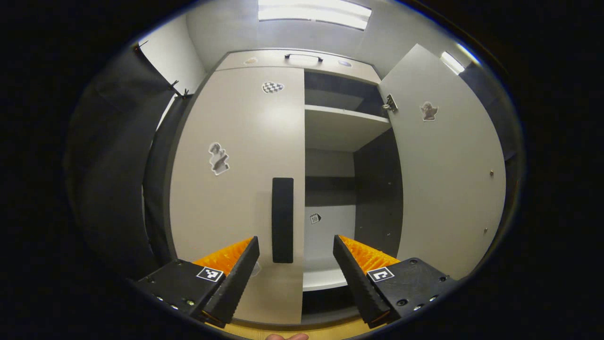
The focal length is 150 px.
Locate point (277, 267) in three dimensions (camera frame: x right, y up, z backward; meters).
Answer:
(-0.038, -0.173, -0.195)

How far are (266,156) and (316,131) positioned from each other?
0.194m

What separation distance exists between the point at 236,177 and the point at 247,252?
0.137 meters

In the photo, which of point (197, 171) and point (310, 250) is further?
point (310, 250)

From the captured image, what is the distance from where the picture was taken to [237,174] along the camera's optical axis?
21.4 cm

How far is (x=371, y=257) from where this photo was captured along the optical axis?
0.090 meters

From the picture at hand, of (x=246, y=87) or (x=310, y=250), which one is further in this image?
(x=310, y=250)

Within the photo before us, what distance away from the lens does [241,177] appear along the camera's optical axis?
21.4cm

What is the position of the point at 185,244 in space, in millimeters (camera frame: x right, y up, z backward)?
(-198, -138, -171)

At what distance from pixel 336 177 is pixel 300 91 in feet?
1.171

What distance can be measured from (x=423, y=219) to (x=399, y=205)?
0.294ft

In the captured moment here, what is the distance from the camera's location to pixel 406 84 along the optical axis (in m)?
0.207

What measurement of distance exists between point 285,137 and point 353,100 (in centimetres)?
32.5

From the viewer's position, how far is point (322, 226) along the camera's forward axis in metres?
0.496

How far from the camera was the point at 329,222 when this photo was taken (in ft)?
1.644

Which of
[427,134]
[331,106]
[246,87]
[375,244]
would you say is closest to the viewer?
[427,134]

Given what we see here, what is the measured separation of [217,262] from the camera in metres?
0.078

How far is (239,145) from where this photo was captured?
22.3 cm

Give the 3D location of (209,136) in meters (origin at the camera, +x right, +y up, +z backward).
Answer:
(-0.156, 0.070, -0.216)

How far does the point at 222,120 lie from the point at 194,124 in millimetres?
60

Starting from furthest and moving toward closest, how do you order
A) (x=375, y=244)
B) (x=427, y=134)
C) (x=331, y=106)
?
(x=331, y=106), (x=375, y=244), (x=427, y=134)

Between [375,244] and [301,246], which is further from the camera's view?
[375,244]

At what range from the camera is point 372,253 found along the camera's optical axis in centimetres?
9.5
